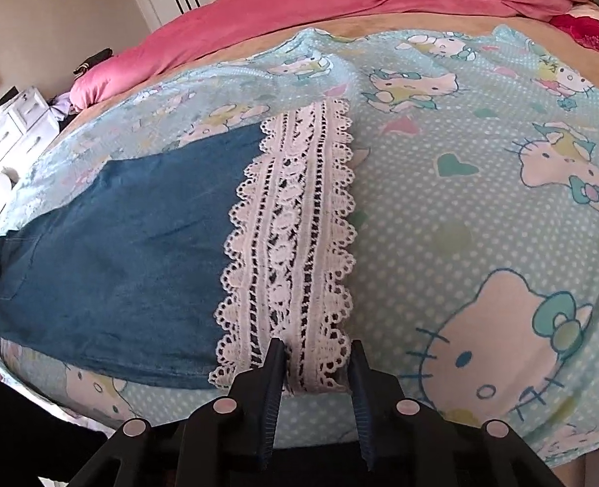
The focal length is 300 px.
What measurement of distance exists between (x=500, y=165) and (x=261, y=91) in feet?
0.98

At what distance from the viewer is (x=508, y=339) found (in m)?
0.11

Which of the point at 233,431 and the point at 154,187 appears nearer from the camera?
the point at 233,431

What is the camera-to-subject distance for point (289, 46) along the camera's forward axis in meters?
0.43

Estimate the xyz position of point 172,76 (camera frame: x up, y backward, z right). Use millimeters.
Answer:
(413, -607, -309)

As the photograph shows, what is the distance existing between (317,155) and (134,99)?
639 millimetres

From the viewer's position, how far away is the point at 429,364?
0.374ft

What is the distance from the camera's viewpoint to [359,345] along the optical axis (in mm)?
109

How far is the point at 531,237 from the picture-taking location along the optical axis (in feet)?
0.41

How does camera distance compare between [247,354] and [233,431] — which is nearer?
[233,431]

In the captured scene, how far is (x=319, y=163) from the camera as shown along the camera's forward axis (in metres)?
0.17

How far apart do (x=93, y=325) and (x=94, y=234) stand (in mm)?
98

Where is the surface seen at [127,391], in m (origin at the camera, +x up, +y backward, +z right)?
(-0.094, -0.160, -0.117)

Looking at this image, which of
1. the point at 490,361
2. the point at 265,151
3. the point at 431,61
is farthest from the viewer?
the point at 431,61

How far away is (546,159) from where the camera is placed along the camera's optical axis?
15.8cm

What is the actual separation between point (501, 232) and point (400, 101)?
0.17m

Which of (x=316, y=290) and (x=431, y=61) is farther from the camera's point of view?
(x=431, y=61)

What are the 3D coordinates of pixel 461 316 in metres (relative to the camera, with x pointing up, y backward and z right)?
(-0.031, -0.117, 0.072)

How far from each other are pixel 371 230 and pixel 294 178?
0.172 feet

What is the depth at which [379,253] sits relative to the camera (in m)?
0.14

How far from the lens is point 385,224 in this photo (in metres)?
0.15

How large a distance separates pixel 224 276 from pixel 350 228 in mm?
69

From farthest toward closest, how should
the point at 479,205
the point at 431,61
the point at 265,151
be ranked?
1. the point at 431,61
2. the point at 265,151
3. the point at 479,205
